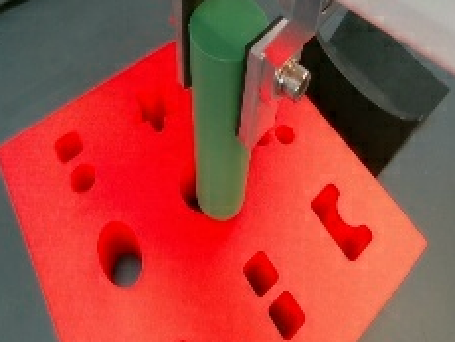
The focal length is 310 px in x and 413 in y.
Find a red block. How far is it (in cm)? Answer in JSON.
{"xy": [97, 331], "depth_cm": 18.3}
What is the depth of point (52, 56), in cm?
33.4
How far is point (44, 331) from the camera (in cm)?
22.7
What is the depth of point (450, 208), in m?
0.286
